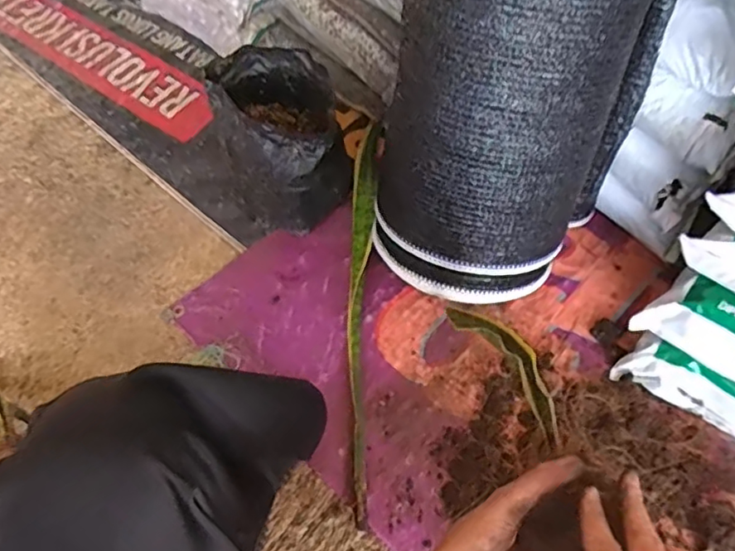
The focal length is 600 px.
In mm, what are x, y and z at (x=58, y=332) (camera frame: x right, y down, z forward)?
(-443, 84, 852)

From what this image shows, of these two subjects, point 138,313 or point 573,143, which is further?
point 138,313

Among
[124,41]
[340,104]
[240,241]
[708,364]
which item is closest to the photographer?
[708,364]

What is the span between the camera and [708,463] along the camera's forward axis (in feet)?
2.428

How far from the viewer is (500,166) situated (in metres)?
0.674

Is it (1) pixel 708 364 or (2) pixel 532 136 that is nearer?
(2) pixel 532 136

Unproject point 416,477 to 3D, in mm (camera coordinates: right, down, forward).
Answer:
(62, 256, 740)

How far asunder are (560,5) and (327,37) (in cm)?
51.3

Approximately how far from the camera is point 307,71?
90.7 cm

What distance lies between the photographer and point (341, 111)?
106.6 cm

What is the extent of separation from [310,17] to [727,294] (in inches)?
29.20

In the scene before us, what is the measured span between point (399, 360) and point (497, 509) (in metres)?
0.464

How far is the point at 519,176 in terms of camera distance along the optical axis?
68.2cm

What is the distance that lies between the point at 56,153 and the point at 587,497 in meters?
1.016

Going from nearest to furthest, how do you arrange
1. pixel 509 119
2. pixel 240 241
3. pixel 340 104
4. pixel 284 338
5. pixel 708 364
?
1. pixel 509 119
2. pixel 708 364
3. pixel 284 338
4. pixel 240 241
5. pixel 340 104

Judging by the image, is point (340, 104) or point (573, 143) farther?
point (340, 104)

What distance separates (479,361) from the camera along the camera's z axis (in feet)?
2.712

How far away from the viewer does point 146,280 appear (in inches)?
35.44

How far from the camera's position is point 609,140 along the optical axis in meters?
0.820

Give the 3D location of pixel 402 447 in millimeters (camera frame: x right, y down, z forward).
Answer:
(45, 223, 761)

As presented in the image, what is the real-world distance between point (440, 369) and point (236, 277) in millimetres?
333

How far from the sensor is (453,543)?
36.5cm

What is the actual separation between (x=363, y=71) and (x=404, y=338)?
1.470 ft
